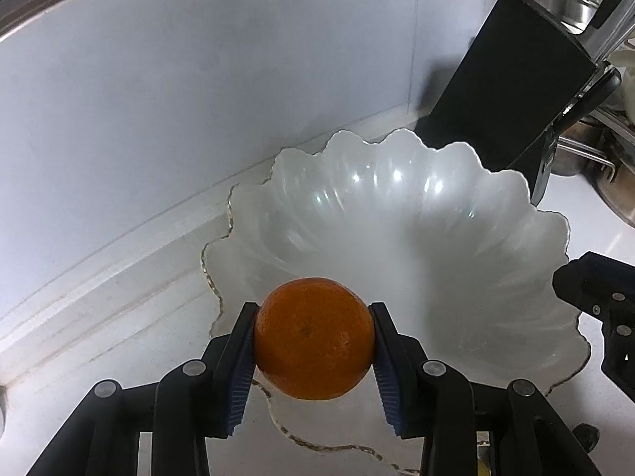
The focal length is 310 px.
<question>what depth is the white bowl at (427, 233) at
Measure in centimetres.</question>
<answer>The camera is 27.8 centimetres from the white bowl at (427, 233).</answer>
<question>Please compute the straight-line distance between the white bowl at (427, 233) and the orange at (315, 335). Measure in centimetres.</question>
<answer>I get 21.8 centimetres.</answer>
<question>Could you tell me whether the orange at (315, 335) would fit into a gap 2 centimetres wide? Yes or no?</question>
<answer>no</answer>
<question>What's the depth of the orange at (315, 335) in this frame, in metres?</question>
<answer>I'd estimate 0.090 metres.</answer>
